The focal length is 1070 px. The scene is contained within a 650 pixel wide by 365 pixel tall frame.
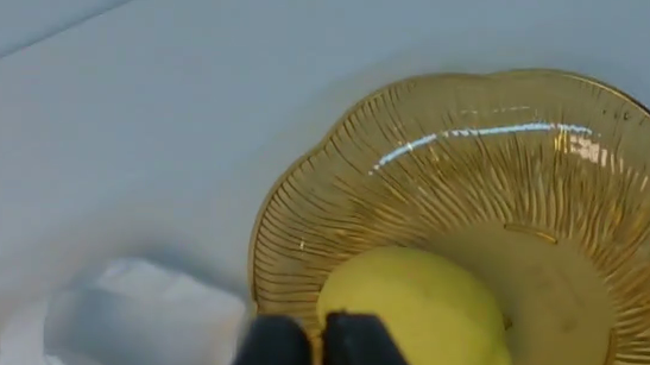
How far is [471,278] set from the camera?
1.690 ft

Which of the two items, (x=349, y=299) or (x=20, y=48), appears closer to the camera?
(x=349, y=299)

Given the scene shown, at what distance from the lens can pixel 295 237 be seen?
527 millimetres

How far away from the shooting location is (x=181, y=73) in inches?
23.78

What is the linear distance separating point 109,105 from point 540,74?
236 mm

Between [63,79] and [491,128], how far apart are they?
0.795 feet

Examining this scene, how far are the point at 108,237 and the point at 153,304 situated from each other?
2.10 inches

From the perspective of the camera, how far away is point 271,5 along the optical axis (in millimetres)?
623

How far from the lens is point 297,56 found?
1.988 feet

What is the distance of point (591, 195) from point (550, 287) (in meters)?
0.055

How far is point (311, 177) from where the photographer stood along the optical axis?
53.3 cm

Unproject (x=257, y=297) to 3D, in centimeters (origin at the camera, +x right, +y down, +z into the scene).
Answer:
(-3.3, 5.6, 52.6)

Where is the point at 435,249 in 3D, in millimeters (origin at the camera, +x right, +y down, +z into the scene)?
(55, 33, 542)

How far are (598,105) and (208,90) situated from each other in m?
0.211

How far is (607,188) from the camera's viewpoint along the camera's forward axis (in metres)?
0.552

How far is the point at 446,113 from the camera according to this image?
0.555 meters

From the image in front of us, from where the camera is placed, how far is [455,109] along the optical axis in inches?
21.89

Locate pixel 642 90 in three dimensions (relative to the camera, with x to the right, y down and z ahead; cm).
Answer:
(17.2, -5.0, 58.7)

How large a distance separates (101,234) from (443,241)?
178 millimetres
